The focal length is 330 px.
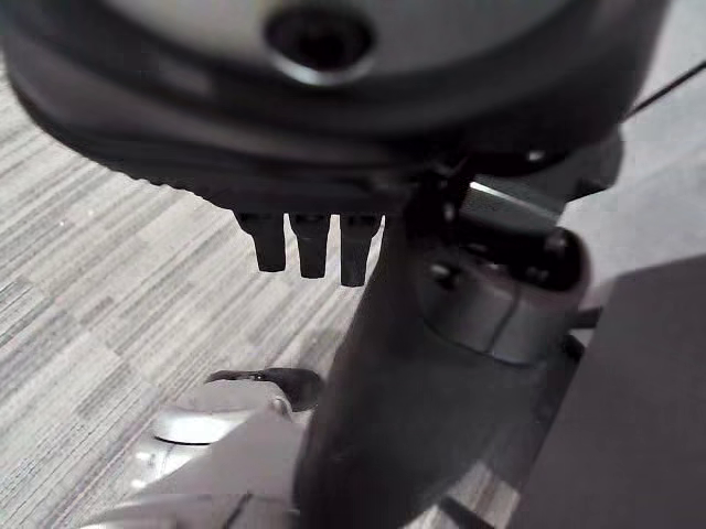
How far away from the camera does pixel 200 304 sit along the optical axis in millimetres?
582

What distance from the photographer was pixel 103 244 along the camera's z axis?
0.561 m

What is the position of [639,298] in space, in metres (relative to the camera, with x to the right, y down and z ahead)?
(0.400, 0.027, 0.463)

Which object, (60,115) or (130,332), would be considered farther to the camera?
(130,332)

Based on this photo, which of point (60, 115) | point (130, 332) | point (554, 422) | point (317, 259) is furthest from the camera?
point (130, 332)

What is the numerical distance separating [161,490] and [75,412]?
49.7 centimetres

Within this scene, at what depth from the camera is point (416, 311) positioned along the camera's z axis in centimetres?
6.1

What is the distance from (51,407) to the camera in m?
0.489

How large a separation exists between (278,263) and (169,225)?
545 mm

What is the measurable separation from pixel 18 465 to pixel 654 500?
77.6 cm

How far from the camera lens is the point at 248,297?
0.609 meters

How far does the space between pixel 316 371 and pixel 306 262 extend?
493mm

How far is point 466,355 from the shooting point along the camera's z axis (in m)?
0.061

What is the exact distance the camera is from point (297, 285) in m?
0.640

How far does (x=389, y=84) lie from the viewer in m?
0.042

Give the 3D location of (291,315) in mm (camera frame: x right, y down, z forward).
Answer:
(-119, 71, 624)

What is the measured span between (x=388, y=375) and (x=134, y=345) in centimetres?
59.9

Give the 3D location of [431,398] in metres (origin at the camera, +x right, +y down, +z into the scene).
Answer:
(0.017, 0.026, 0.073)

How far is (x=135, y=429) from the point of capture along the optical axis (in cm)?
51.5

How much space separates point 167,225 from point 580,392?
2.318 ft

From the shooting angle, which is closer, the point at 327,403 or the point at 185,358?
the point at 327,403

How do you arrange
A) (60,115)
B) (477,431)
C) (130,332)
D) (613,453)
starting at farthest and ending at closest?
(130,332) → (613,453) → (477,431) → (60,115)

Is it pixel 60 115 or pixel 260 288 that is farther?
pixel 260 288
